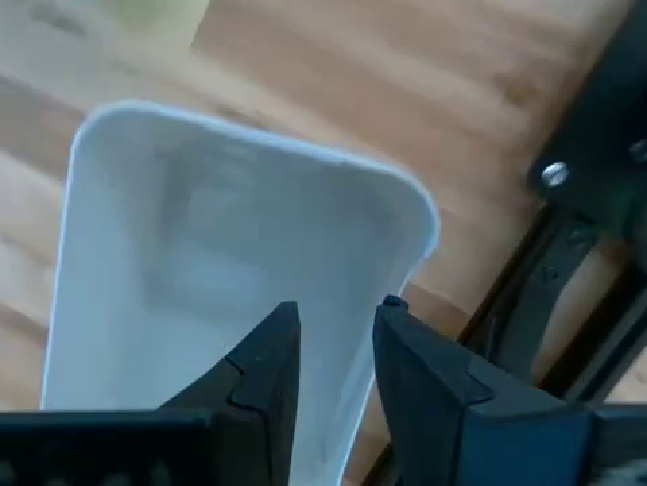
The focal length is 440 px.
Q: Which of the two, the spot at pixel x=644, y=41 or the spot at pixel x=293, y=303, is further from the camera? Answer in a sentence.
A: When the spot at pixel x=644, y=41 and the spot at pixel x=293, y=303 are compared by camera distance, the farther is the spot at pixel x=644, y=41.
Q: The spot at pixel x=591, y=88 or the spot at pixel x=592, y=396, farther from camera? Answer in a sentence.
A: Of the spot at pixel x=591, y=88 and the spot at pixel x=592, y=396, the more distant from the viewpoint is the spot at pixel x=592, y=396.
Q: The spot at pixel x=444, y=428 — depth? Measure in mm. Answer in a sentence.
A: The distance between the lens and the spot at pixel x=444, y=428 is 68 millimeters.
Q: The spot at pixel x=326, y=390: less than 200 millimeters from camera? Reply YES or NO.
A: NO
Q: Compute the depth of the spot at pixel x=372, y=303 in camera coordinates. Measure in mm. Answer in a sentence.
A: The spot at pixel x=372, y=303 lies at roughly 258 millimeters from the camera.
